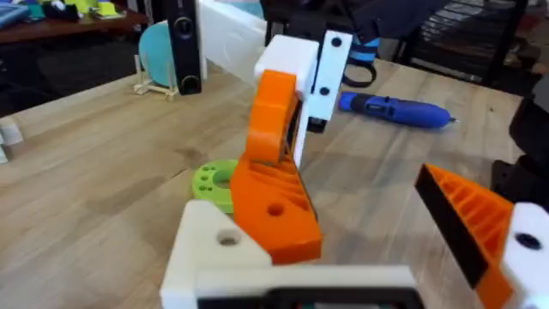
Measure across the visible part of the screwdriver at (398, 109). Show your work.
Physical span: about 4.3 cm
Endpoints: (396, 122), (400, 99)
Span in the image = sqrt((400 - 396)^2 + (122 - 99)^2) = 23 px
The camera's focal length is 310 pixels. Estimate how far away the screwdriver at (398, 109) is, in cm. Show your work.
Distance = focal length * physical span / span in the image = 310 * 4.3 / 23 = 58.0 cm
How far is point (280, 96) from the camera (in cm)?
16.7
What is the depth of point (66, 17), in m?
1.290
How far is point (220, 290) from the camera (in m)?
0.087
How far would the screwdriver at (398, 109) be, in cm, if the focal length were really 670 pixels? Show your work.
Distance = focal length * physical span / span in the image = 670 * 4.3 / 23 = 125.3 cm
